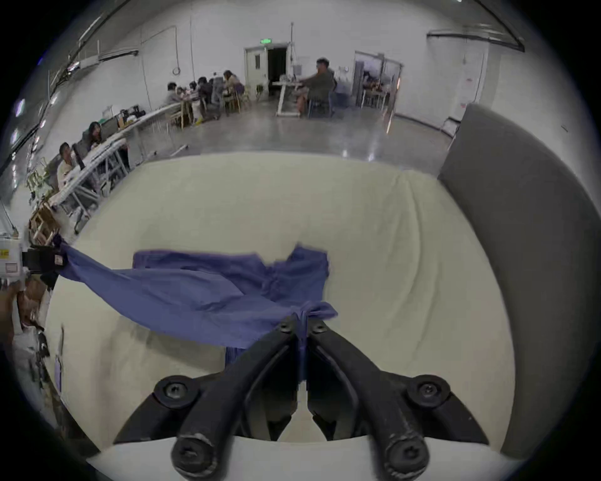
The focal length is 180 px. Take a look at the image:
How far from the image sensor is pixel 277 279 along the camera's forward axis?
1.000 feet

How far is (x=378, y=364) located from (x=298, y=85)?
4223mm

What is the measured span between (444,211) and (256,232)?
706 mm

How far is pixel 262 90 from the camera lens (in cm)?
446.1

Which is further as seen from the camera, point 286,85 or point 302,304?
point 286,85

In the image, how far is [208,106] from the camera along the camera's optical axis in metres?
2.944

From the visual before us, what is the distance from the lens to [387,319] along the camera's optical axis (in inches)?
12.40

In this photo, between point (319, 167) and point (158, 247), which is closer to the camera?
point (158, 247)

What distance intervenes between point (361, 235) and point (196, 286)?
16.60 inches

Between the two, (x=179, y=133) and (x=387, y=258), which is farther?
(x=179, y=133)

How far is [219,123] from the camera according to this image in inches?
121.18

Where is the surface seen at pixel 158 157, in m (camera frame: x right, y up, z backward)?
(-2.410, 1.416, -2.157)

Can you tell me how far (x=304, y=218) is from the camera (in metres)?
0.490

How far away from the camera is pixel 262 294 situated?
27.1 cm

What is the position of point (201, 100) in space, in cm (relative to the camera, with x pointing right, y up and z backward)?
(-221.5, 314.0, -276.0)

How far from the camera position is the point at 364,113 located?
13.401ft

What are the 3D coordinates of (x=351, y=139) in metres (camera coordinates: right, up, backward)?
(0.808, 1.605, -2.462)

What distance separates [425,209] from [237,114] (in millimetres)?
4674

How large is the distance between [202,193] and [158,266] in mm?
309

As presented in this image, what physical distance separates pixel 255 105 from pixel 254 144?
135.30 inches

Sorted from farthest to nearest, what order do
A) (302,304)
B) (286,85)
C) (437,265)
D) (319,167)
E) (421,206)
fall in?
(286,85) → (319,167) → (421,206) → (437,265) → (302,304)

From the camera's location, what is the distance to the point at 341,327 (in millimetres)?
309

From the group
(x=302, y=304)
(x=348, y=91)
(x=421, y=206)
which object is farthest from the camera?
(x=348, y=91)
